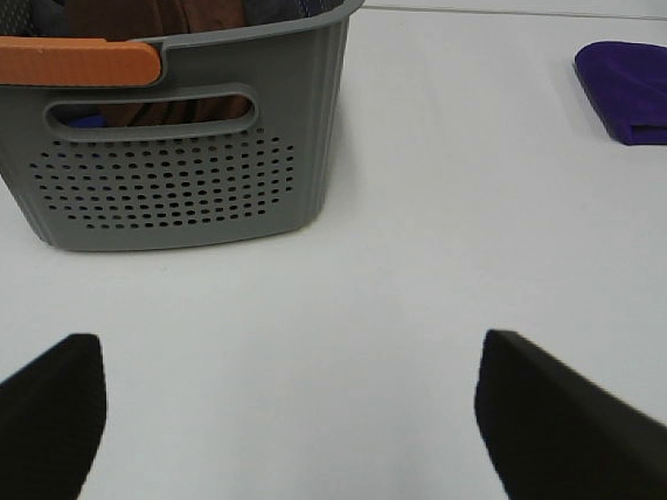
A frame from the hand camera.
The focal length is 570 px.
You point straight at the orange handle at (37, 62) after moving 12.5 centimetres left and 4.4 centimetres up.
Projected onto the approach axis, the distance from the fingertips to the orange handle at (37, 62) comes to 20.3 centimetres.
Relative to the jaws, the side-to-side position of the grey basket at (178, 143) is 6.5 centimetres left.
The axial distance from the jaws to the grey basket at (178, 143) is 24.6 centimetres.
